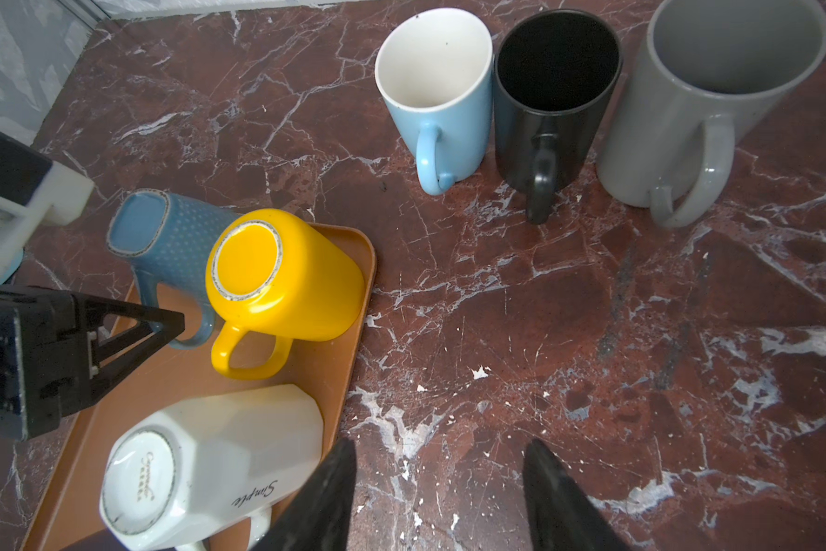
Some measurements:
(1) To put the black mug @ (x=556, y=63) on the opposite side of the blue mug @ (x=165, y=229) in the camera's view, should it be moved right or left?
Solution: left
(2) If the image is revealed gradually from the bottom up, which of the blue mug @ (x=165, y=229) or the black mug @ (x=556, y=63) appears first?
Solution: the blue mug
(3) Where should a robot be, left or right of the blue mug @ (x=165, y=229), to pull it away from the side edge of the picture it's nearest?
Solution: right
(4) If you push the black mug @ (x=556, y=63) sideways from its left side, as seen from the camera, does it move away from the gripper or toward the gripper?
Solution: away from the gripper
